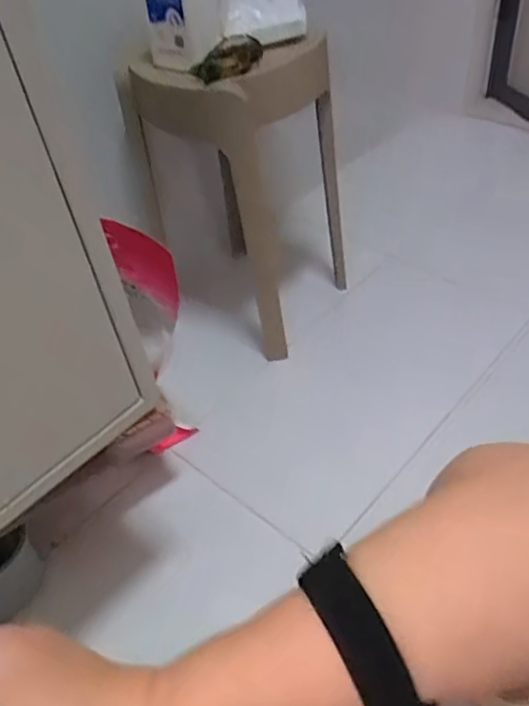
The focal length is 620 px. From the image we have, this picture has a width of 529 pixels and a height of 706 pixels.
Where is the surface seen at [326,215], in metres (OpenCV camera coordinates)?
(0.108, -0.240, 1.091)

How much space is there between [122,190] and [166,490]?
48.7cm

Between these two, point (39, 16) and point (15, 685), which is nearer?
point (15, 685)

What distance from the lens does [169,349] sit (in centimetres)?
82.7

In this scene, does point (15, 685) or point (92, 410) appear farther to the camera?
point (92, 410)

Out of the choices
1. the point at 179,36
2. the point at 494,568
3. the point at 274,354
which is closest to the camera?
the point at 494,568

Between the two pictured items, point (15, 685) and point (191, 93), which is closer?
point (15, 685)

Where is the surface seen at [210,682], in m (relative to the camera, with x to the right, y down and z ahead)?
(-0.021, 0.125, 0.230)

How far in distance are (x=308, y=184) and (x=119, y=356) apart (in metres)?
0.602

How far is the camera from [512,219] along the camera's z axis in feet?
4.100

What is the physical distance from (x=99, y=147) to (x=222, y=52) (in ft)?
0.851

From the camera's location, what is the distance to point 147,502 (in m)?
0.873

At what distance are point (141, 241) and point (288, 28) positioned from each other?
37.5 cm

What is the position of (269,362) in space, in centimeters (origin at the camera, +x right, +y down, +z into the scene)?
(0.8, 1.6, 103.9)

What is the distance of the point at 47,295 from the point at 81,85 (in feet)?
1.580

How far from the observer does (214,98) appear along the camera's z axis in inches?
31.25

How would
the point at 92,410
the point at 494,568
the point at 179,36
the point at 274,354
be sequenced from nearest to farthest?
the point at 494,568, the point at 92,410, the point at 179,36, the point at 274,354

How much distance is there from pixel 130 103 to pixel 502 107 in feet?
3.421

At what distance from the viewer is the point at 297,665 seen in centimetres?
23.2

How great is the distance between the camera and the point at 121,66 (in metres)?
0.833

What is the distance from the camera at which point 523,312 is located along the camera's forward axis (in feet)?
4.564

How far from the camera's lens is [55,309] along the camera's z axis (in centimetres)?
51.9

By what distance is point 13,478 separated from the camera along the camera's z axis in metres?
0.555
